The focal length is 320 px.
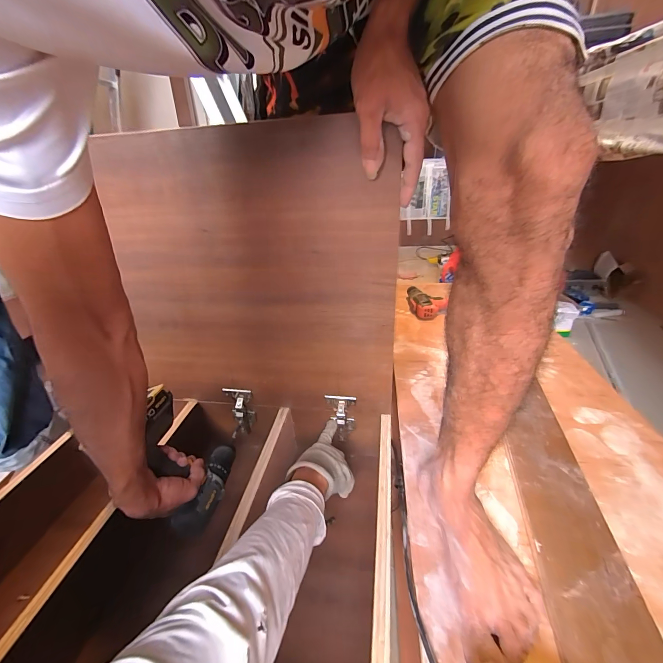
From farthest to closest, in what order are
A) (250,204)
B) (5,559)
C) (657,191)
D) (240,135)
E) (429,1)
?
(657,191), (5,559), (250,204), (240,135), (429,1)

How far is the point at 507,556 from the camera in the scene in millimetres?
402

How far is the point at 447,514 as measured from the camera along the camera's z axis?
417mm

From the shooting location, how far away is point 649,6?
4.177ft

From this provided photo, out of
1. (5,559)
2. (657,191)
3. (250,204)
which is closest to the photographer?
(250,204)

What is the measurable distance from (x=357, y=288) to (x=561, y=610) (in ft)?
1.47

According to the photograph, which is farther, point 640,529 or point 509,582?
point 640,529

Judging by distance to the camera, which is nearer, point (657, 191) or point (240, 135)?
point (240, 135)

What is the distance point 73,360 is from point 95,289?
2.91 inches

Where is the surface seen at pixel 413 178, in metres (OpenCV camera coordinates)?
(0.093, -0.174, 0.366)

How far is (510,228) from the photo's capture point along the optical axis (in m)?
0.25

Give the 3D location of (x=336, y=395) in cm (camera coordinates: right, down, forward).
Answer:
(0.9, 12.5, 62.6)

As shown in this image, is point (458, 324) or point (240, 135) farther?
point (240, 135)

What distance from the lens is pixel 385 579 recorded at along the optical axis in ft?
1.29

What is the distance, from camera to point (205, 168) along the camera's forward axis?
40.2 centimetres

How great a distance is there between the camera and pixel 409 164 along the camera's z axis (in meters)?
0.35

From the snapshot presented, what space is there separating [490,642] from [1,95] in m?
0.59

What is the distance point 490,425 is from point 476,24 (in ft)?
1.19

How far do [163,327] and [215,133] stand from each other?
32.9 cm

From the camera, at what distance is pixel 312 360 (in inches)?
23.10

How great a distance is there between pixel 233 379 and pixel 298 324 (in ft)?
0.68

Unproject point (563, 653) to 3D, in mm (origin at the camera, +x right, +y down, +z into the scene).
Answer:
(241, 333, 332)

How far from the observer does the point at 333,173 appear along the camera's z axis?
1.284ft
